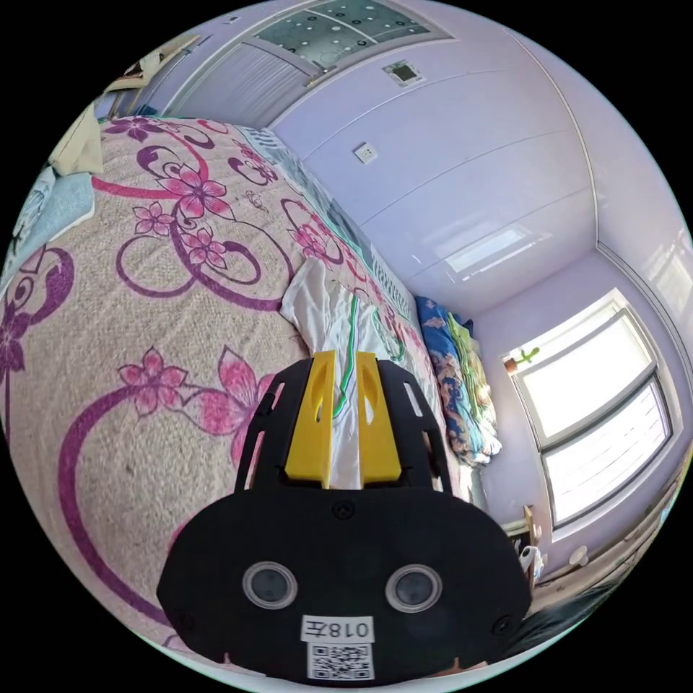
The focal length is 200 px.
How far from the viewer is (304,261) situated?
0.39 meters

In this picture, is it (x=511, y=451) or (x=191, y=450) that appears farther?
(x=511, y=451)

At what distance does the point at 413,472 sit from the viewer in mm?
60

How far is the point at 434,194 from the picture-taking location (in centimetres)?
97.2

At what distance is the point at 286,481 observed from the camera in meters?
0.06

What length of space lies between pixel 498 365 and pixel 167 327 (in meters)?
1.84

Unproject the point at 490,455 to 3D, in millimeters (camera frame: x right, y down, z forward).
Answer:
(852, 615, 946)

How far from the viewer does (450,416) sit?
84.6cm

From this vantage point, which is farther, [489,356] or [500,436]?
[489,356]

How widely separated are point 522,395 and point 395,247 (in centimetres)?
144.6

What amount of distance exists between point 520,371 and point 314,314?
1731 mm

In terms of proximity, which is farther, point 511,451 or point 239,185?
point 511,451

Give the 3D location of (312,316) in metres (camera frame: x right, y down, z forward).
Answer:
(-0.058, -0.058, 0.322)

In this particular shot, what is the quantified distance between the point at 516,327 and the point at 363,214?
152.9 centimetres

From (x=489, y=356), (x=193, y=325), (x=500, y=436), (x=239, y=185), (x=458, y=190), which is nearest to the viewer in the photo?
(x=193, y=325)

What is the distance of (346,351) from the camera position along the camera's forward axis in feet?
1.27

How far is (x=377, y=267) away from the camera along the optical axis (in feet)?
3.39

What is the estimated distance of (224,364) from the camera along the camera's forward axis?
17.5cm

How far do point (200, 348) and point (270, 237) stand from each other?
26.8 cm

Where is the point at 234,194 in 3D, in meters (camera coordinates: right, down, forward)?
(-0.215, -0.296, 0.274)

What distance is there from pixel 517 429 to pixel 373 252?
1.53 m

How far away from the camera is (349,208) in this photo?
108.1 cm

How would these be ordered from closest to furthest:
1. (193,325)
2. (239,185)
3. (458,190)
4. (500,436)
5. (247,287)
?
(193,325) < (247,287) < (239,185) < (458,190) < (500,436)
